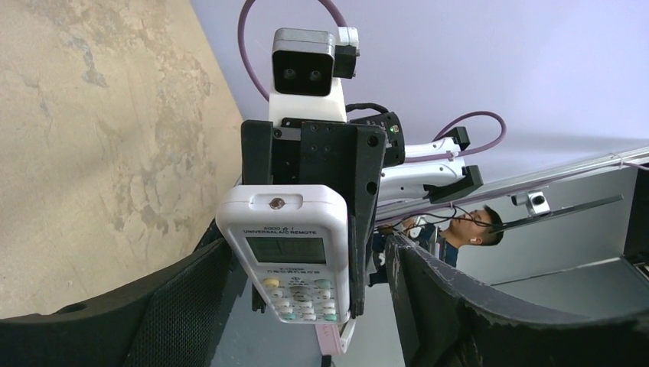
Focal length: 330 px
Of the spot at (316,291) and the spot at (279,140), the shallower in depth is the spot at (316,291).
Seen from the camera, the spot at (115,197) lies at a depth of 0.357 m.
The Euclidean distance from the spot at (279,140) to the spot at (370,205) measures 0.082 m.
